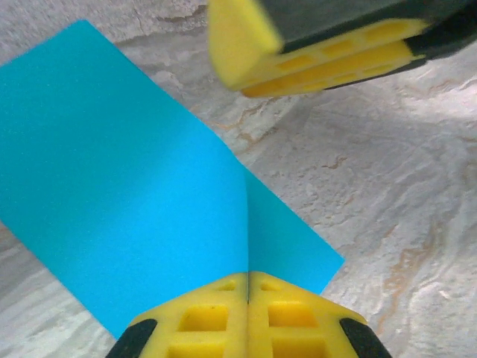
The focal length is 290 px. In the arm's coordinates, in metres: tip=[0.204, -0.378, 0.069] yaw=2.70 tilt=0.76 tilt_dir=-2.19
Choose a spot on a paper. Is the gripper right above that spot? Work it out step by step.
Paper: at (123, 193)
Where the gripper would land: (229, 283)
Gap right in the picture ~ -0.052 m
Gap up in the picture ~ 0.042 m
Picture right, in the arm's axes = (cos(yaw), sin(yaw)) = (cos(2.70), sin(2.70)) = (-0.904, 0.427)
Picture up, in the arm's axes = (-sin(yaw), cos(yaw)) = (-0.427, -0.904)
Move = gap right * picture right + gap up * picture up = -0.052 * (-0.904, 0.427) + 0.042 * (-0.427, -0.904) = (0.029, -0.060) m
New position = tip + move = (0.204, -0.378) + (0.029, -0.060) = (0.233, -0.438) m
Length of the move = sqrt(0.029**2 + (-0.060)**2) = 0.067 m
Lined up (within 0.02 m)? 0.067 >= 0.02, so no
